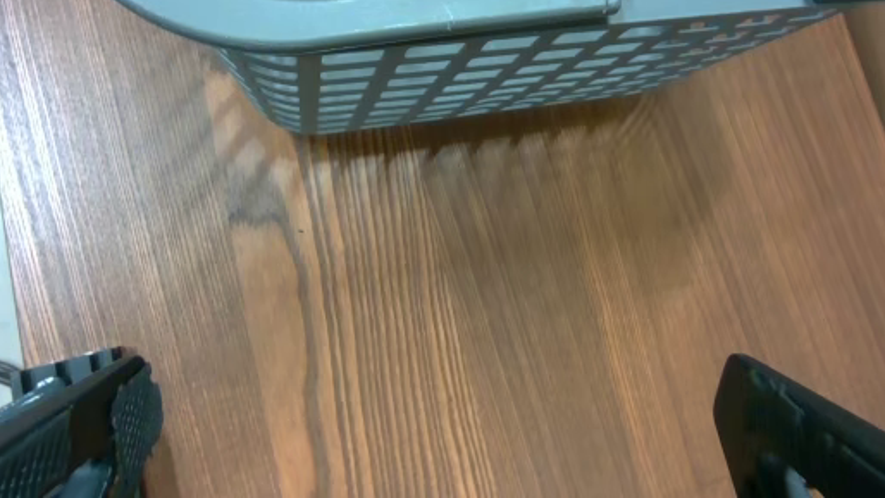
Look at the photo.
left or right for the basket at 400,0 left
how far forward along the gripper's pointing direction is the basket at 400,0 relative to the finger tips about 10.9 cm
